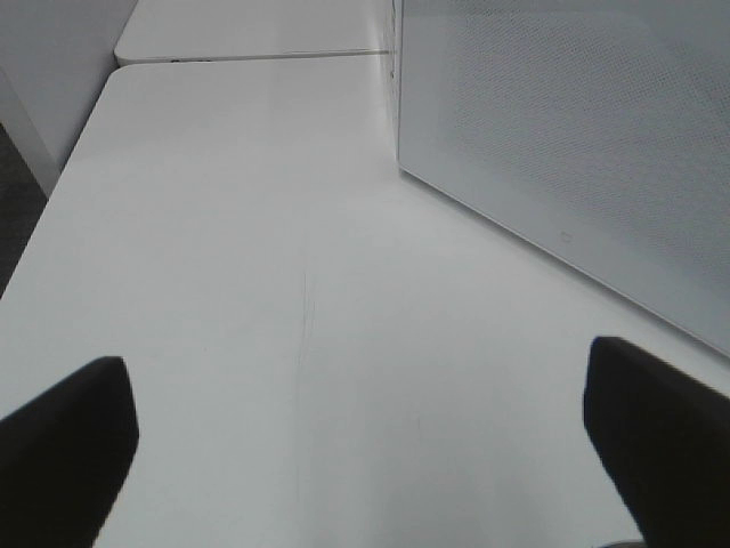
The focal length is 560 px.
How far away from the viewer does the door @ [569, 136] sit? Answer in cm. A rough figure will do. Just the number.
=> 37
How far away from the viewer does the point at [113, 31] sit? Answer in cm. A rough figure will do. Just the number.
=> 74
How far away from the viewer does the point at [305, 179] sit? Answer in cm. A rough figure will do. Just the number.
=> 56
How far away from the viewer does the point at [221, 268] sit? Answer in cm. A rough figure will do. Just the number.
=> 48
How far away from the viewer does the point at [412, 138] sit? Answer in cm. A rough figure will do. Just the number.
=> 51
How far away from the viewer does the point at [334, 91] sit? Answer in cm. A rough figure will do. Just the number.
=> 66
